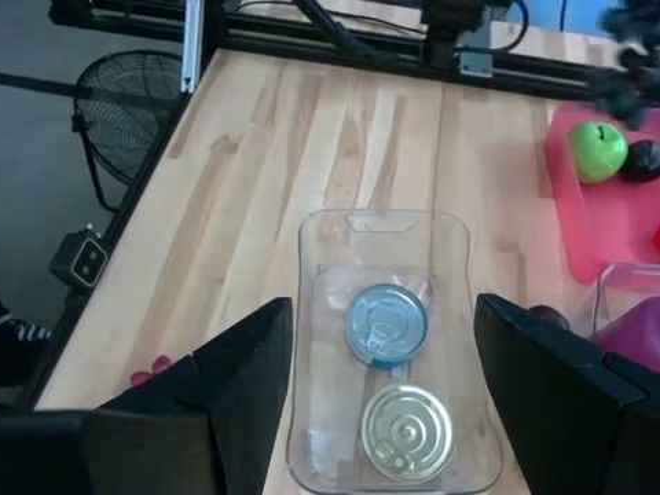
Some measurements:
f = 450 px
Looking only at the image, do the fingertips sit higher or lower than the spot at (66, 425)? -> higher
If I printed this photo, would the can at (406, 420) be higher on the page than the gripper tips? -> no
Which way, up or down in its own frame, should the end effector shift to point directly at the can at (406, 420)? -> down
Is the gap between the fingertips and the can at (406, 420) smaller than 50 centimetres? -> yes
